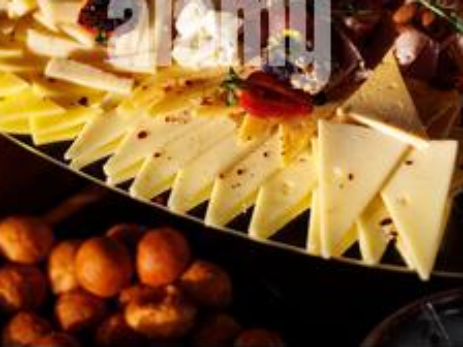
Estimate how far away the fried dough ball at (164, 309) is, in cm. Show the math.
Endpoints: (122, 312), (197, 312)
Real span ≈ 4.3 cm
Apparent span = 197 − 122 = 75 px
Focal length ≈ 910 px
Depth = focal length × real span ÷ apparent span = 910 × 4.3 ÷ 75 = 52.2 cm
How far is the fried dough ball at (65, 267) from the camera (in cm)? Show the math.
Endpoints: (64, 240), (62, 293)
Real span ≈ 3.3 cm
Apparent span = √((64 − 62)² + (293 − 240)²) = 53 px
Depth = focal length × real span ÷ apparent span = 910 × 3.3 ÷ 53 = 56.7 cm
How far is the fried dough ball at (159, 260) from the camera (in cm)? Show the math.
Endpoints: (162, 227), (162, 286)
Real span ≈ 3.6 cm
Apparent span = 286 − 227 = 59 px
Depth = focal length × real span ÷ apparent span = 910 × 3.6 ÷ 59 = 55.5 cm
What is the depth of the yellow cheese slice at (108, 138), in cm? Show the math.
Endpoints: (72, 168), (133, 112)
Real span ≈ 4.7 cm
Apparent span = √((133 − 72)² + (168 − 112)²) = 83 px
Depth = focal length × real span ÷ apparent span = 910 × 4.7 ÷ 83 = 51.5 cm
